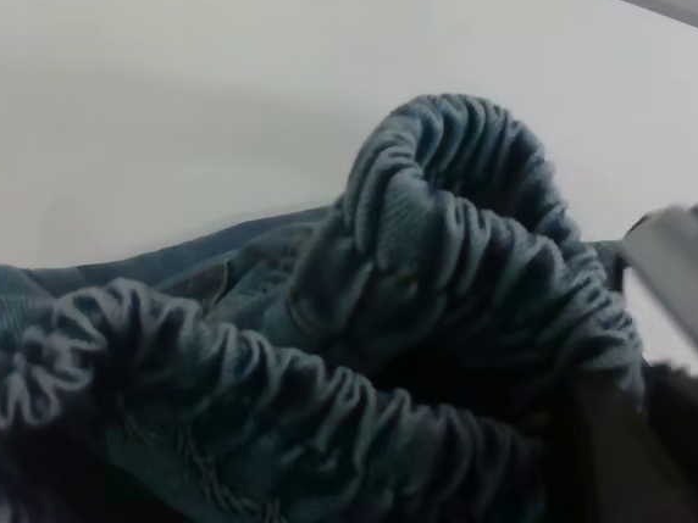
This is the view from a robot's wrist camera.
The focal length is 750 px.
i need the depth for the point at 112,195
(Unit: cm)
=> ~36.2 cm
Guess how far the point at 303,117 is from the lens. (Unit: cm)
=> ~43.4 cm
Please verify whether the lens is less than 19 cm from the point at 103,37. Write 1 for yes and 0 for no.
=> 0
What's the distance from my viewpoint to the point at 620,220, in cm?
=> ~54.7 cm
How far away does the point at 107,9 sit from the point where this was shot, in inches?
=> ~15.2 in
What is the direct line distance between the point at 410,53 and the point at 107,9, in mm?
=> ~195 mm
